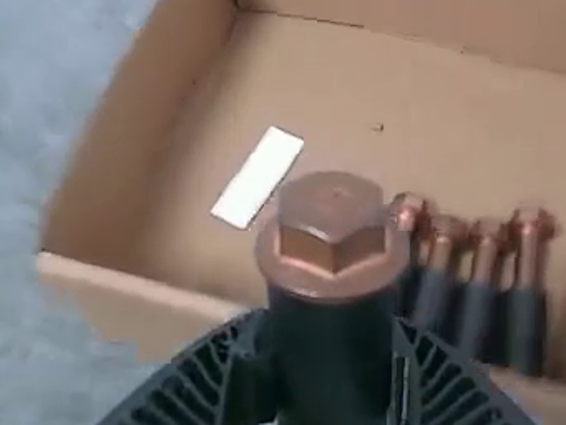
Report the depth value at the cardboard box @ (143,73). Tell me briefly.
Roughly 308 millimeters.
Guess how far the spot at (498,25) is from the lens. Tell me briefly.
348 millimeters or so.
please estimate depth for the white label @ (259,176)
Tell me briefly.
336 millimeters, roughly.
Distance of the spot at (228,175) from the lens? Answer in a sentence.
It's roughly 339 millimeters from the lens.
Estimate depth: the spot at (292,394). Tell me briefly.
Estimated at 120 millimeters.
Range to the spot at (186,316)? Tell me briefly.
Approximately 246 millimeters.
